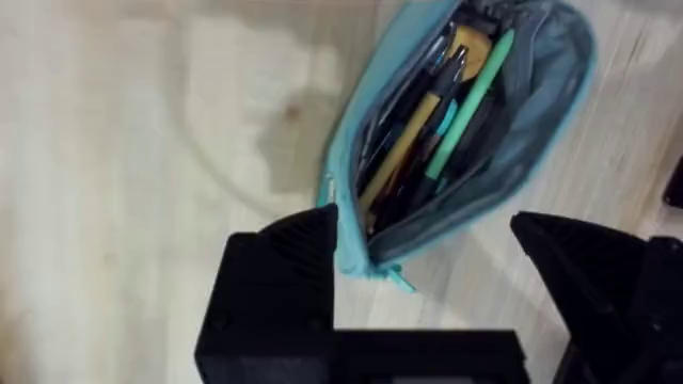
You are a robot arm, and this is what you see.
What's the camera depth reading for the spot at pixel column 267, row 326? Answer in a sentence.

The depth is 0.126 m.

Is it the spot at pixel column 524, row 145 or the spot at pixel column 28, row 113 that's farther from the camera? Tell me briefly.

Looks like the spot at pixel column 28, row 113.

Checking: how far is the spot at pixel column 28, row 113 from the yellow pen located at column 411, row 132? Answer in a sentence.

I get 0.296 m.

